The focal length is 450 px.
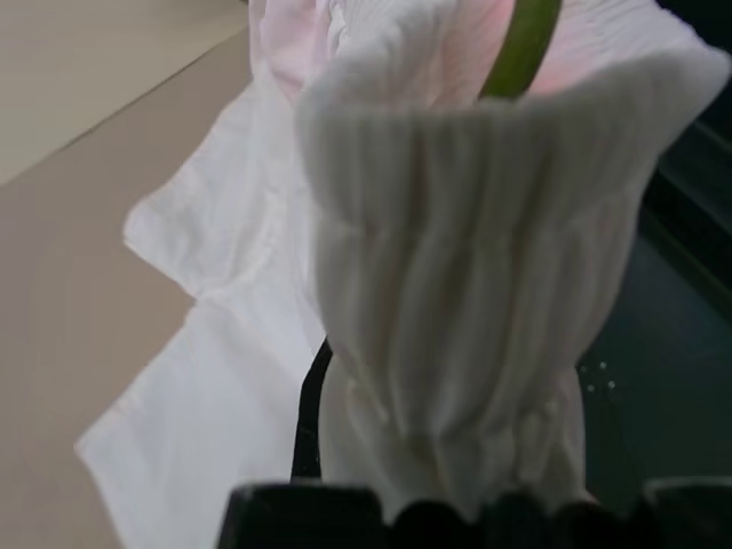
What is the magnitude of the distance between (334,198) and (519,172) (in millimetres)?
34

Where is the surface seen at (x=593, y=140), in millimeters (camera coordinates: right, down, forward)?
(43, -24, 83)

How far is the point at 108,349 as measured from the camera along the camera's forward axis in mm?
304

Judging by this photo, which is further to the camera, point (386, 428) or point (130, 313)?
point (130, 313)

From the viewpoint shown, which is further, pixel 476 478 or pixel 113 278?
pixel 113 278

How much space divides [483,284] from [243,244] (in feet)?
0.829

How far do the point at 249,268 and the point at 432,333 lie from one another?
234 millimetres

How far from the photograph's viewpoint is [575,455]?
0.343 feet

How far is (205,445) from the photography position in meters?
0.253

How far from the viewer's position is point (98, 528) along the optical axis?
24.3cm

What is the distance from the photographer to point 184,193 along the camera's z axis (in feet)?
1.206

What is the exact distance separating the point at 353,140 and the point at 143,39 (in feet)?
1.899

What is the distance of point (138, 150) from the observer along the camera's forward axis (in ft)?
1.363

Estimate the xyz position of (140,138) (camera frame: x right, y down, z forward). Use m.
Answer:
(-0.210, -0.126, 0.425)

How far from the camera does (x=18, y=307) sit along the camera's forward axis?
0.334m

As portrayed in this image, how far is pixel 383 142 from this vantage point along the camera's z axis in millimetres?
75

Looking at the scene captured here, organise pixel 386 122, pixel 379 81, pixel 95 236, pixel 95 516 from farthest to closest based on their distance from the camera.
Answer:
pixel 95 236
pixel 95 516
pixel 379 81
pixel 386 122

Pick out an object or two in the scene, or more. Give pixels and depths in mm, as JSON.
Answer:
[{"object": "bunched waistband", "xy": [458, 286], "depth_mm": 88}]
